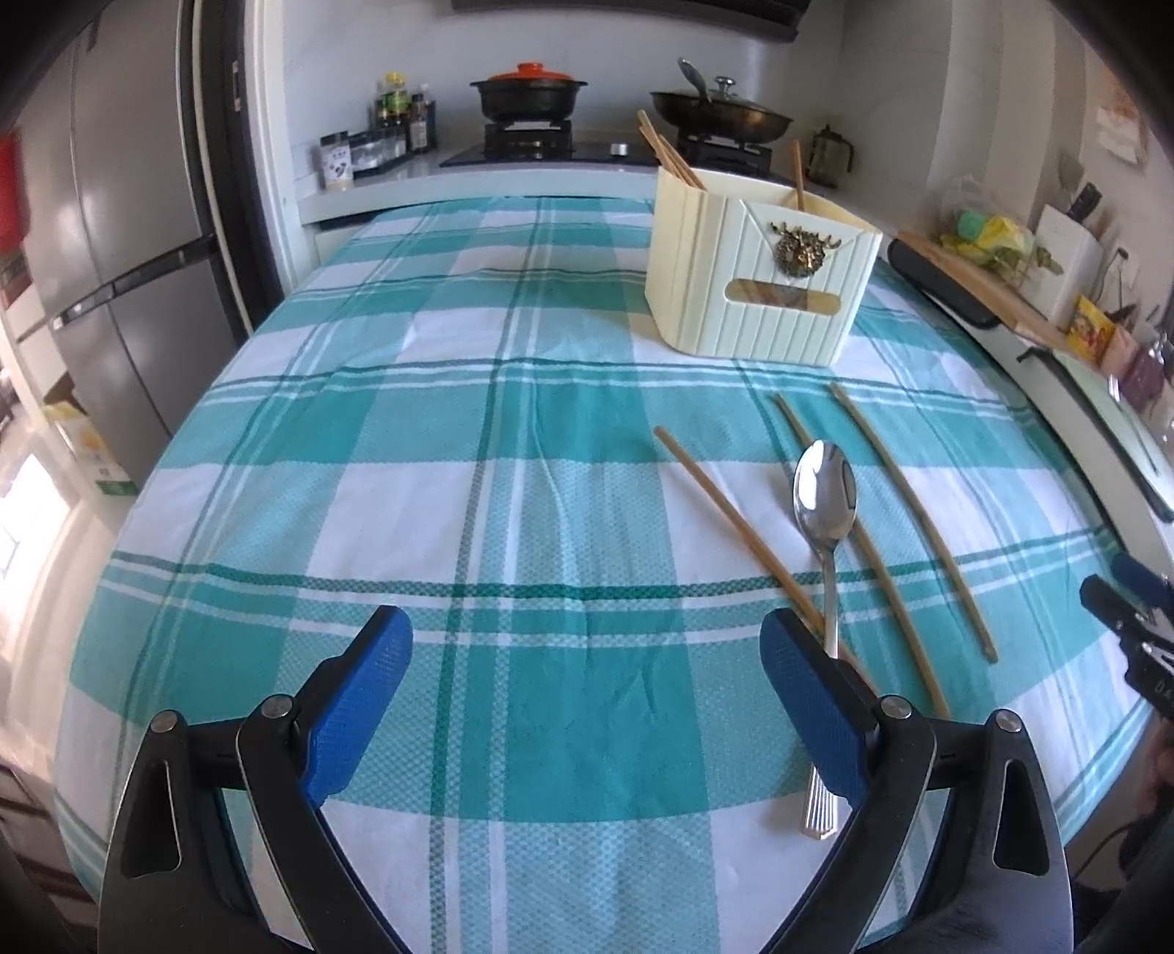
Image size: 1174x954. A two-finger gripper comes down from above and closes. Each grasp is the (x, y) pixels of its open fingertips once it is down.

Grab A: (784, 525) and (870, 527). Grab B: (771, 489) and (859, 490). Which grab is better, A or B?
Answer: B

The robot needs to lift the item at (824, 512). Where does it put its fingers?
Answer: [[773, 488], [863, 502]]

